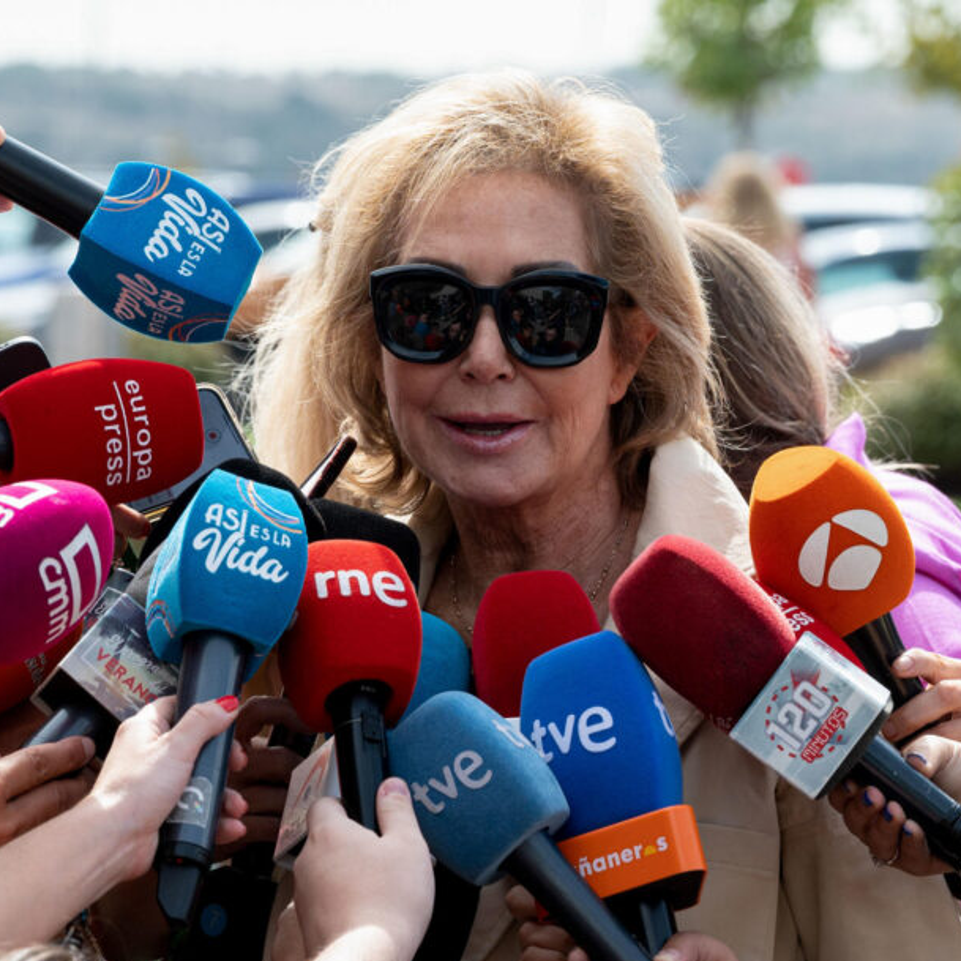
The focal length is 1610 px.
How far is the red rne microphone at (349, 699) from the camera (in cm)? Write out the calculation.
Edges: (406, 568), (344, 807)
True span across the view ≈ 29.4 cm
Span in pixels = sqrt((406 - 344)^2 + (807 - 568)^2) = 247 px
Distance from the camera = focal length * true span / span in pixels = 1610 * 29.4 / 247 = 191.6 cm
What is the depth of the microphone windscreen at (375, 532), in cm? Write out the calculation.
Edges: (315, 507), (420, 559)
True span across the view ≈ 17.0 cm
Span in pixels = sqrt((420 - 315)^2 + (559 - 507)^2) = 117 px
Distance from the camera = focal length * true span / span in pixels = 1610 * 17.0 / 117 = 233.9 cm
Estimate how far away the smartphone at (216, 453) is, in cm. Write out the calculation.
Edges: (224, 394), (152, 521)
True span across the view ≈ 21.0 cm
Span in pixels = sqrt((224 - 152)^2 + (521 - 394)^2) = 146 px
Distance from the camera = focal length * true span / span in pixels = 1610 * 21.0 / 146 = 231.6 cm
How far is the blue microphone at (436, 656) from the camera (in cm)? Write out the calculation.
Edges: (422, 611), (408, 713)
True span across the view ≈ 14.0 cm
Span in pixels = sqrt((422 - 408)^2 + (713 - 611)^2) = 103 px
Distance from the camera = focal length * true span / span in pixels = 1610 * 14.0 / 103 = 218.8 cm
